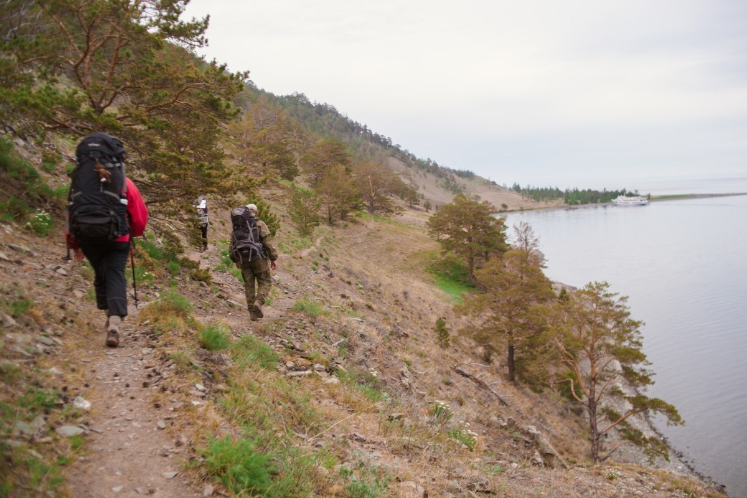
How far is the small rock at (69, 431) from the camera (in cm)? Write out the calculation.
Edge pixels: (56, 432), (84, 430)
True span ≈ 22.4 cm
Span in pixels = sqrt((84 - 56)^2 + (432 - 430)^2) = 28 px
Focal length ≈ 410 px
Depth = focal length * true span / span in pixels = 410 * 22.4 / 28 = 328.0 cm
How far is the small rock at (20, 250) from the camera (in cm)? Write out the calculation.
Edge pixels: (7, 245), (33, 253)
True span ≈ 40.9 cm
Span in pixels = sqrt((33 - 7)^2 + (253 - 245)^2) = 27 px
Depth = focal length * true span / span in pixels = 410 * 40.9 / 27 = 621.1 cm
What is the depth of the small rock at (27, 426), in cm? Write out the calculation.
Edge pixels: (14, 430), (45, 421)
True span ≈ 24.0 cm
Span in pixels = sqrt((45 - 14)^2 + (430 - 421)^2) = 32 px
Depth = focal length * true span / span in pixels = 410 * 24.0 / 32 = 307.5 cm
